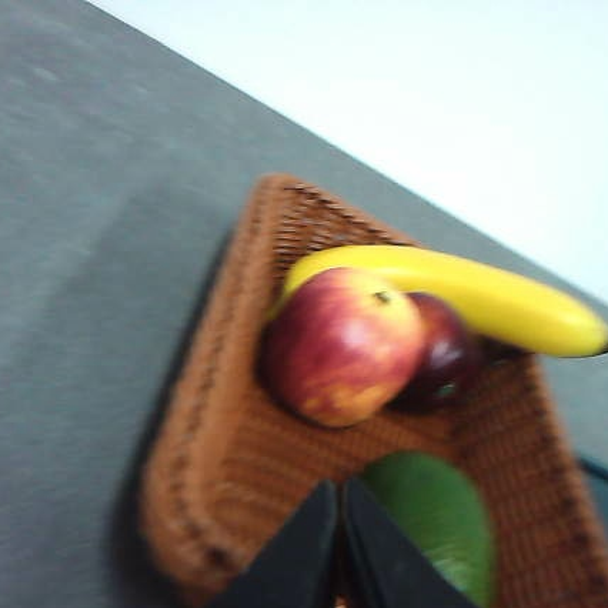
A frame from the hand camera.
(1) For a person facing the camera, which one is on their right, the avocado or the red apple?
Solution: the red apple
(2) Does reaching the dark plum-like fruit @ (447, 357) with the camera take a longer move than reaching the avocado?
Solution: yes
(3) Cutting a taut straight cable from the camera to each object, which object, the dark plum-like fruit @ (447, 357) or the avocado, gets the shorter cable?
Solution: the avocado
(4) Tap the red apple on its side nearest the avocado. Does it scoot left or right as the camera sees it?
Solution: left
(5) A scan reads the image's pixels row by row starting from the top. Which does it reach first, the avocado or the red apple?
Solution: the red apple
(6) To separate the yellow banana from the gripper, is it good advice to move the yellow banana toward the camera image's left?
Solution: no
